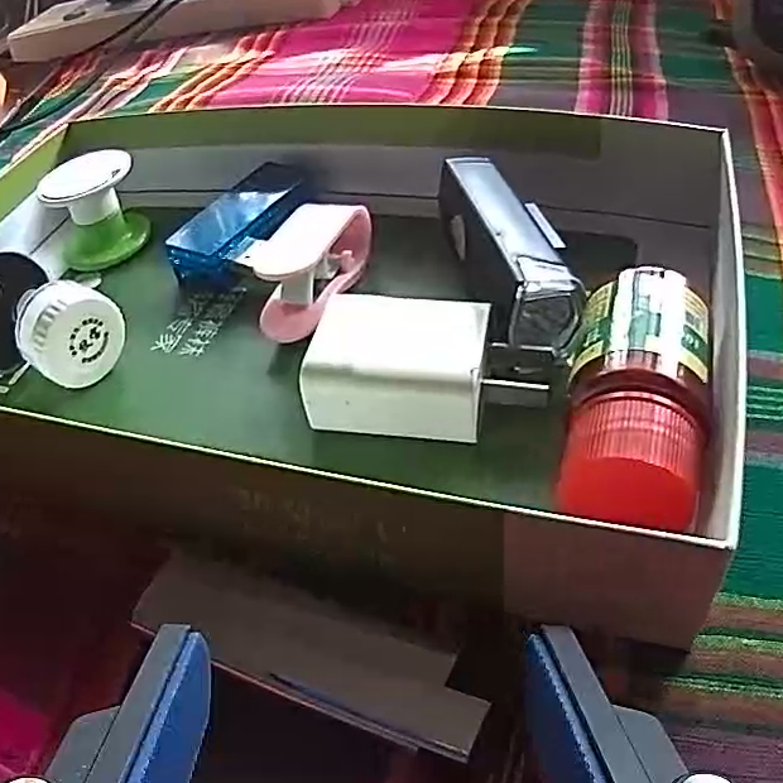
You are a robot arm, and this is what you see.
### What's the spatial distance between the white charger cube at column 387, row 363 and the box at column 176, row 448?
roughly 0.05 meters

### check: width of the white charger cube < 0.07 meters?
yes

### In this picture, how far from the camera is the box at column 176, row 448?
roughly 0.14 meters

